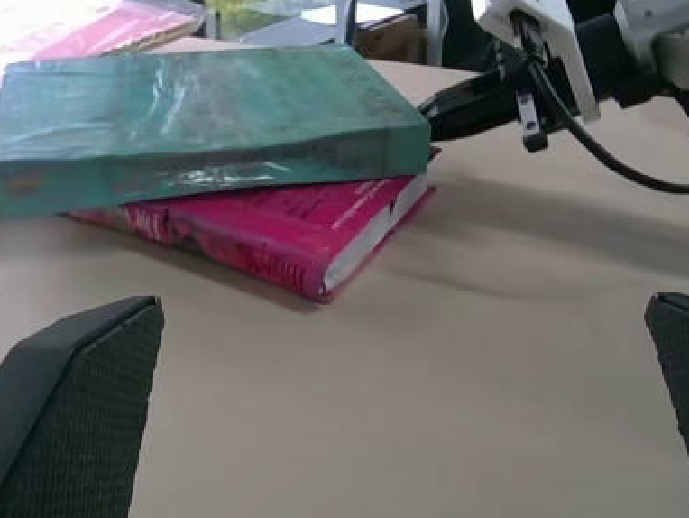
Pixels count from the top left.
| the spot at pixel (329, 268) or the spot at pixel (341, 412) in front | spot at pixel (341, 412) |
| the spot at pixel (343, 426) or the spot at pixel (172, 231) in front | spot at pixel (343, 426) |
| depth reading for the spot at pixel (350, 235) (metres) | 0.349 |
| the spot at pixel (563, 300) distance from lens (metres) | 0.349 |
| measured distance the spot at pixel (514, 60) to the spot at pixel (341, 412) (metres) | 0.207 |
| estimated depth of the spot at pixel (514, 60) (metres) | 0.370 |
